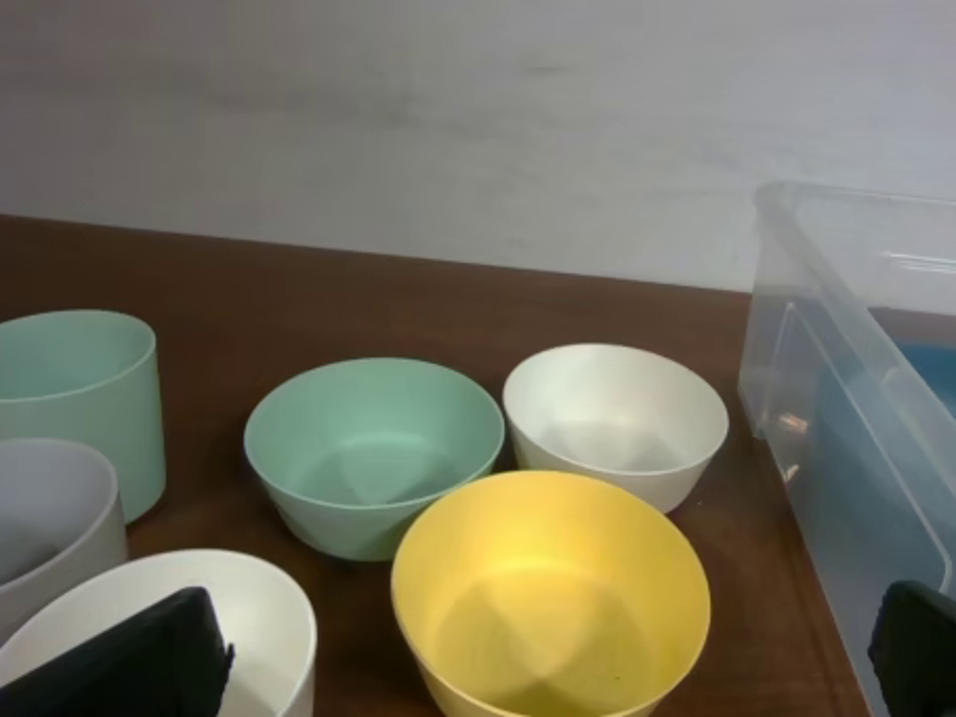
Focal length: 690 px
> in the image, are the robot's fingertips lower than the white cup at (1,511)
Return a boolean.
True
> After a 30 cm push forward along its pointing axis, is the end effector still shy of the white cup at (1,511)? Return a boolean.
False
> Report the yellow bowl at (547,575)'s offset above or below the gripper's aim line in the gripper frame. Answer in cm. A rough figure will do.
Down 14 cm
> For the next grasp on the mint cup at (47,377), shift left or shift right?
Left
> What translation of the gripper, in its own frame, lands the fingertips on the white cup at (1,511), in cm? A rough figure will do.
Left 20 cm; down 7 cm; forward 12 cm
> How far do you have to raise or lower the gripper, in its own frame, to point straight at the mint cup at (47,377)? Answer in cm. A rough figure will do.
Down 6 cm
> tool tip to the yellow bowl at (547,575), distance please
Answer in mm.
219 mm
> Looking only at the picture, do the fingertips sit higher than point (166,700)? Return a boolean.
True
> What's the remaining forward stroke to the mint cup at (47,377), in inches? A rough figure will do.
8 in
